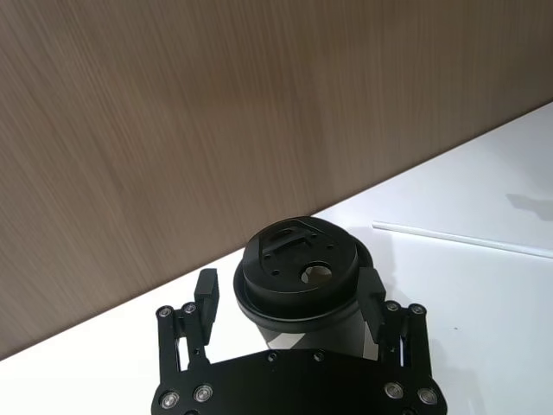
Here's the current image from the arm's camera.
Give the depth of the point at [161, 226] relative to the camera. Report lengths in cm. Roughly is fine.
37 cm
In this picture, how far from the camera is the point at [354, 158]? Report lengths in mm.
449 mm
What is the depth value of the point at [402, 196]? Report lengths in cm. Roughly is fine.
44 cm
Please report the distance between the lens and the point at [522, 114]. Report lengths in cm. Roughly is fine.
58 cm
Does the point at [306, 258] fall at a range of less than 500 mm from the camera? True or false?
true
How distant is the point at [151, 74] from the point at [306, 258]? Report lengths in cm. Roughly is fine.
22 cm
